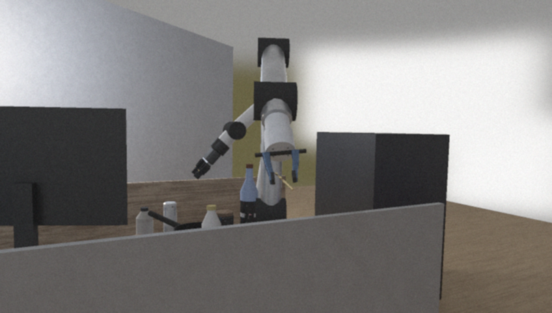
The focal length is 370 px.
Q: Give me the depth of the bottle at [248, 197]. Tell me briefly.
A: Its depth is about 1.51 meters.
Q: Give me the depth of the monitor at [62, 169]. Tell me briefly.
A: Its depth is about 1.09 meters.
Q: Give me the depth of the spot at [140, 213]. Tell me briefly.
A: Its depth is about 1.43 meters.
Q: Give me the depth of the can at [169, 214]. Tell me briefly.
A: Its depth is about 1.52 meters.
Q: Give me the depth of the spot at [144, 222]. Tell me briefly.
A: Its depth is about 1.42 meters.
